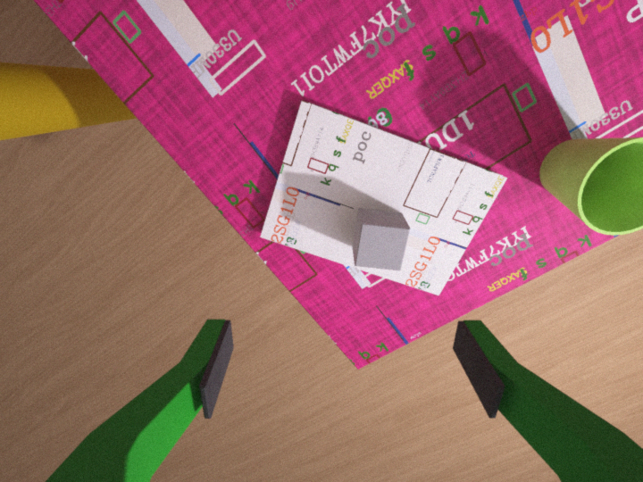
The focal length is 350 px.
What distance is the block at pixel [379, 239] from the camera at? (in cm) Return JSON.
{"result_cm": 36.1}

Range to the cup at pixel [605, 186]? (in cm) Return JSON.
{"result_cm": 37.0}

Along the viewing direction, how far away is the point at [349, 396]? (in cm) Return JSON.
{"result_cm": 136.6}

If I drew a straight line from the book at pixel [380, 178] to the point at [430, 200], how long would it be? (in cm) Return JSON.
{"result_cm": 6.2}

I need the actual distance from the cup at pixel [605, 186] to the block at pixel [379, 239], not the on-screen one. (in cm) Return JSON.
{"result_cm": 24.9}

